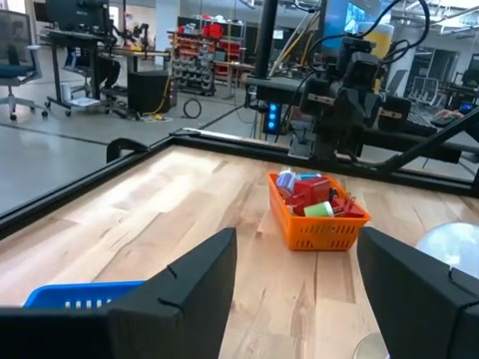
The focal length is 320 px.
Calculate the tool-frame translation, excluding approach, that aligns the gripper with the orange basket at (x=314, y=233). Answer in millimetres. It's 46 mm right and 150 mm down in the gripper's frame.
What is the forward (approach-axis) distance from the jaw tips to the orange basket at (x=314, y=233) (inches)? 10.8 in more.
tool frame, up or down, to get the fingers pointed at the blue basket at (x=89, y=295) In the gripper frame, pointing straight at the blue basket at (x=89, y=295) requires the gripper to move down.
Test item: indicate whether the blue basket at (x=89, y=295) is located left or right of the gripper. Left for the blue basket at (x=89, y=295).
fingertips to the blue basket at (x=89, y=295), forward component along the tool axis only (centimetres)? Around 10.1 cm to go.
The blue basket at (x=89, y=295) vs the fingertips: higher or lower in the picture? In the picture, the blue basket at (x=89, y=295) appears lower than the fingertips.
